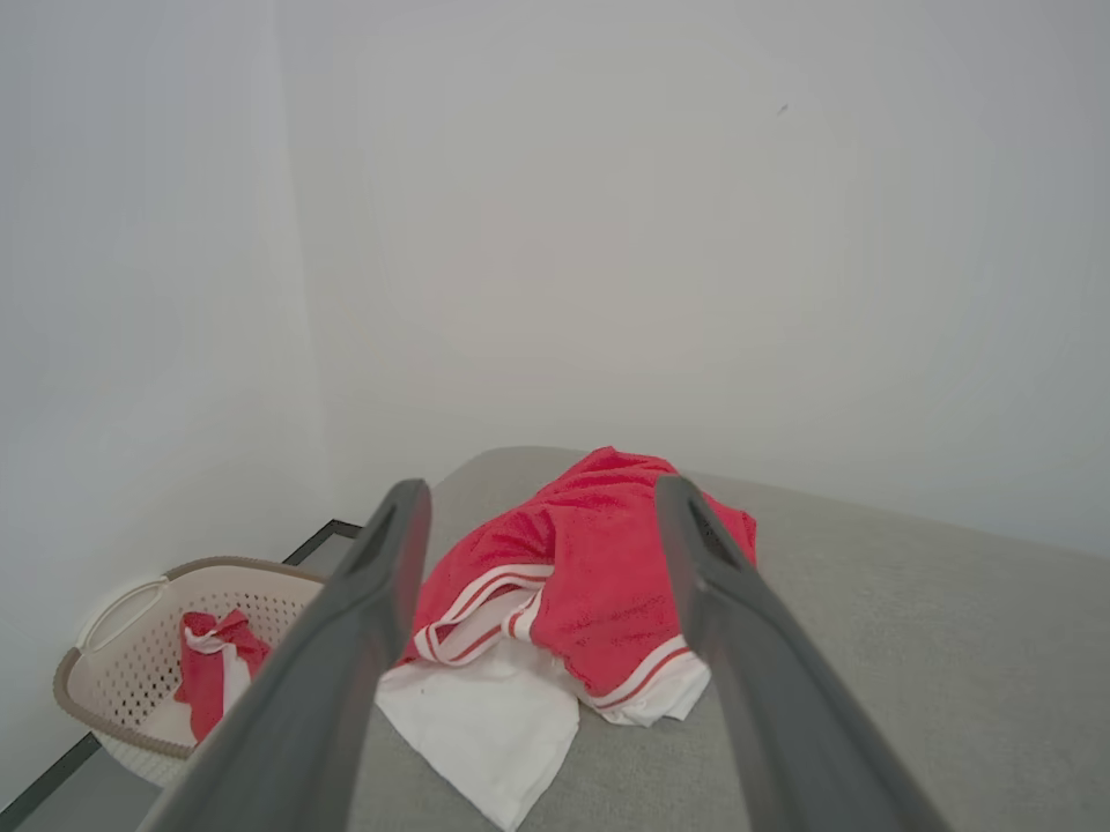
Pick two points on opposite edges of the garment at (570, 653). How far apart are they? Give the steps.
Physical span ≈ 13.3 cm
Endpoints: (484, 524), (617, 724)
Span in the image = sqrt((617 - 484)^2 + (724 - 524)^2) = 240 px
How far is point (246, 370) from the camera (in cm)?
75.3
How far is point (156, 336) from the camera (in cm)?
62.2
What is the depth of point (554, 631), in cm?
27.6
